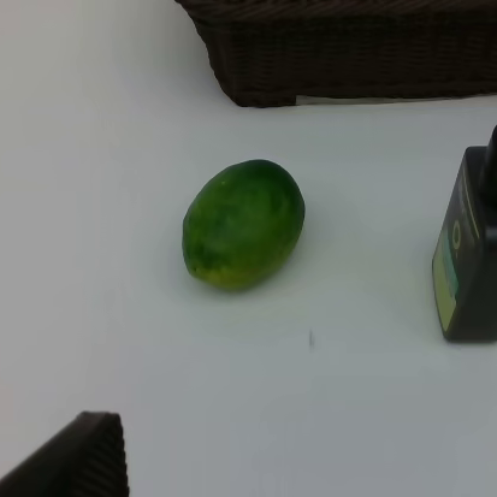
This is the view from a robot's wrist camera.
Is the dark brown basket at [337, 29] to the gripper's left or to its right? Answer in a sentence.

From the hand's current position, the dark brown basket at [337, 29] is to the right.

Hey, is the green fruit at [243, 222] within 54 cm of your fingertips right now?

yes

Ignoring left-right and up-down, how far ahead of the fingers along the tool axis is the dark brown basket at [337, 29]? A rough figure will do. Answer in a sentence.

In the gripper's forward direction, the gap from the tips to the dark brown basket at [337, 29] measures 38 cm.

